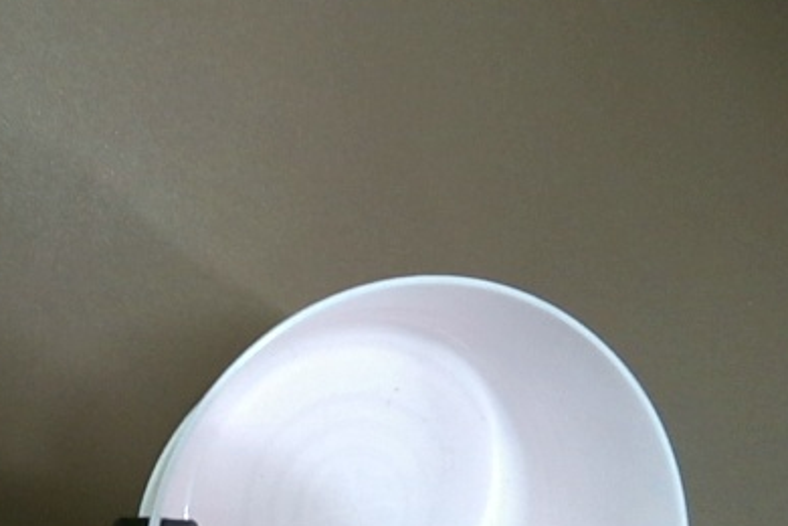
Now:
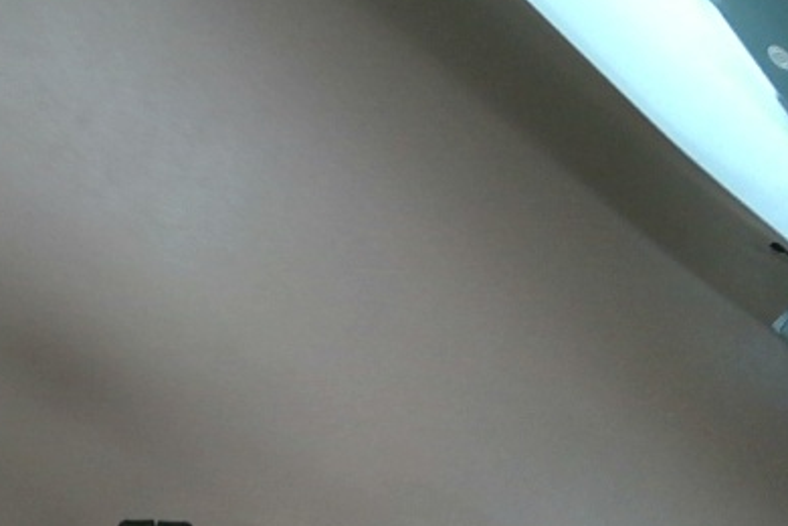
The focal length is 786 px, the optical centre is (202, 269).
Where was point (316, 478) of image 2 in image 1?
[301, 173]
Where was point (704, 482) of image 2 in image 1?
out of view
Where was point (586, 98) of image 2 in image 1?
out of view
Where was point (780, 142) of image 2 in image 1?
out of view
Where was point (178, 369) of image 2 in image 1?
out of view
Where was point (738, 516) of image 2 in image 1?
out of view
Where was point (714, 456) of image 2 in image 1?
out of view
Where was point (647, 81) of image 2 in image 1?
out of view
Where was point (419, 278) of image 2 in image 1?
out of view
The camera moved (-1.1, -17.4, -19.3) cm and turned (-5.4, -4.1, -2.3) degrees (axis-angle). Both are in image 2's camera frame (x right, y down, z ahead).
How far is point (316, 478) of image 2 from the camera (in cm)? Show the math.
In image 1: (301, 173)
Lens distortion: small
Corrected for the turn = (301, 173) rotated by (5.4, 4.1, 2.3) degrees = (366, 100)
Disparity in y = 100 − 478 = -378 px
Pixels from centre = 100 − 269 = -169 px
Depth = (focal length × move down − pixels from centre × move ahead) / disparity = (786 × (-17.4) − (-169) × (-19.3)) / (-378) = (-13676.4 − 3261.7) / (-378) = -16938.1 / (-378) = 44.8 cm
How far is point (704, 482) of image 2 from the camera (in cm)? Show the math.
In image 1: out of view, so can't triangulate
Depth ≈ 47.8 cm
